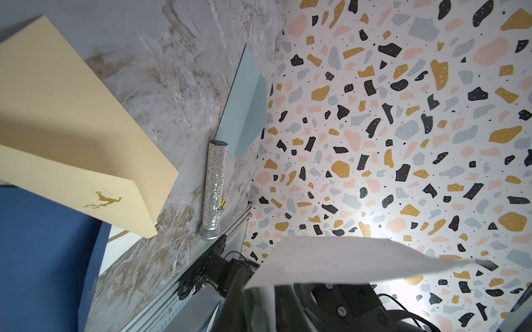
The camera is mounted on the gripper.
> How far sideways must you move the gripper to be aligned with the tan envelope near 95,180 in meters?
0.153 m left
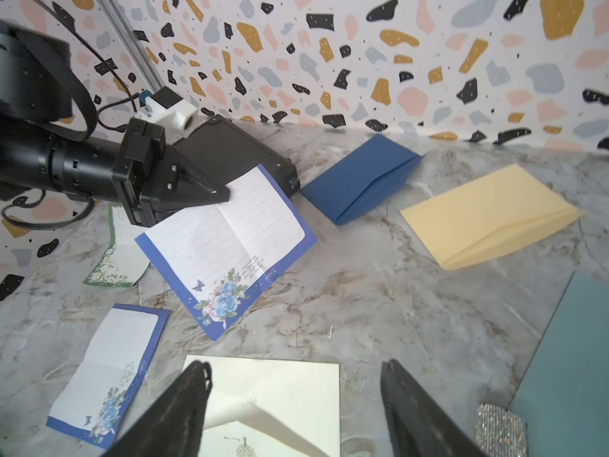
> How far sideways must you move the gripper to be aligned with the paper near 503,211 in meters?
0.317 m right
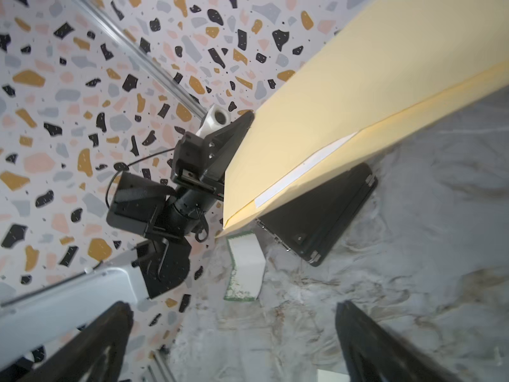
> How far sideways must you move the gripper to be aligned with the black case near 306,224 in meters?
0.137 m right
